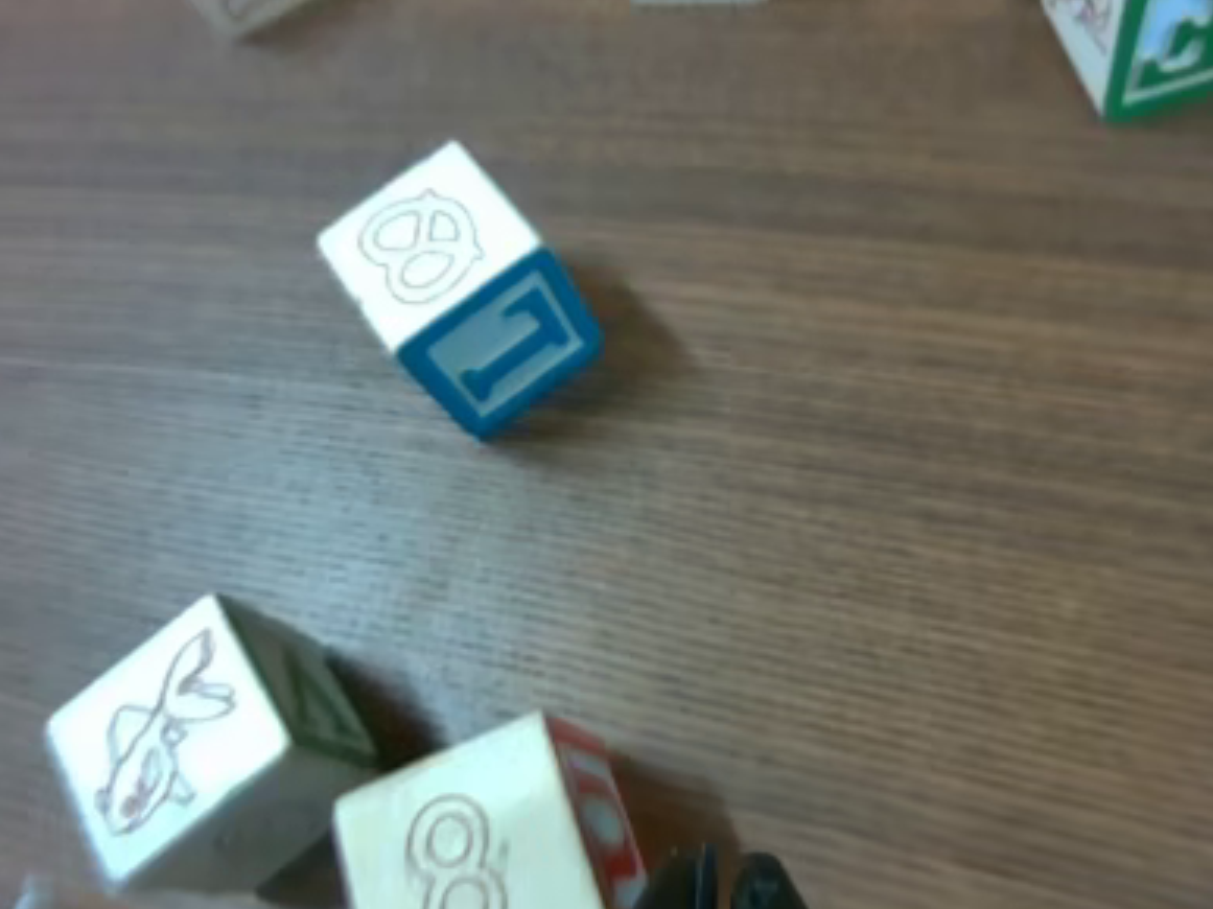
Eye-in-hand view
**Suppose the blue-edged cube located at (x=440, y=261) stays put and the pale wooden cube located at (x=211, y=747) gets nudged toward it. Seen from the camera, does the pale wooden cube located at (x=211, y=747) slide right or left?**
right

**Splitting the picture with one vertical line so the pale wooden cube located at (x=211, y=747) and the blue-edged cube located at (x=440, y=261) land on different sides, which side gets the blue-edged cube located at (x=440, y=261): right or left?**
right

